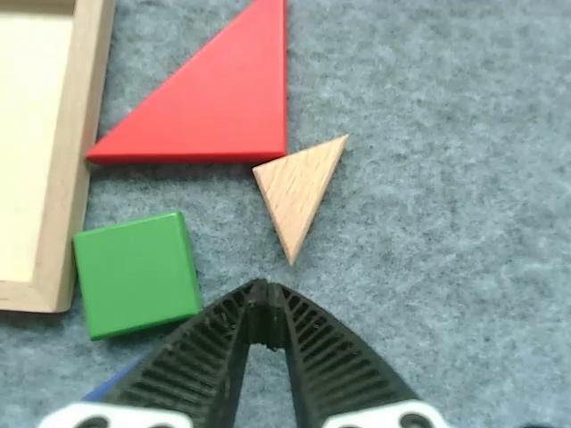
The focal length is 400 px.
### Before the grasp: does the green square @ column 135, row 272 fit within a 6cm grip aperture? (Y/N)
Y

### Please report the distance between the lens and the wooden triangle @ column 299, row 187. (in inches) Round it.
5in

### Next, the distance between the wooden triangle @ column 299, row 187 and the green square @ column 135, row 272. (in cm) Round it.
6cm

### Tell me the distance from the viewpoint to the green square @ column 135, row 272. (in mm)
128mm

